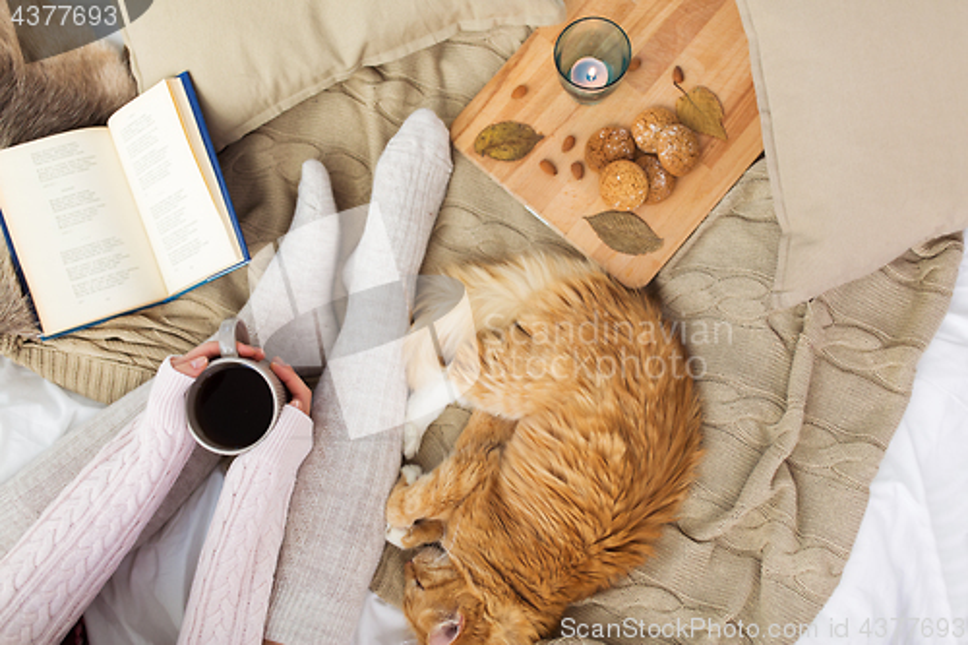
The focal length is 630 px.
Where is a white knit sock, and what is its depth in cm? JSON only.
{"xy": [374, 382], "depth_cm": 64.7}
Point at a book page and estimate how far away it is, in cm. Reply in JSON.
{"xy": [171, 190], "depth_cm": 62.6}
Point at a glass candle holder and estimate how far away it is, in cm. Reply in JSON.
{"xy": [591, 59], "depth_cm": 65.9}
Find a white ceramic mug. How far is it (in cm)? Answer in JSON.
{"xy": [235, 398], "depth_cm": 53.3}
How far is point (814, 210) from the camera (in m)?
0.55
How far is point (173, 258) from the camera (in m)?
0.64
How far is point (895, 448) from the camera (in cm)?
59.1
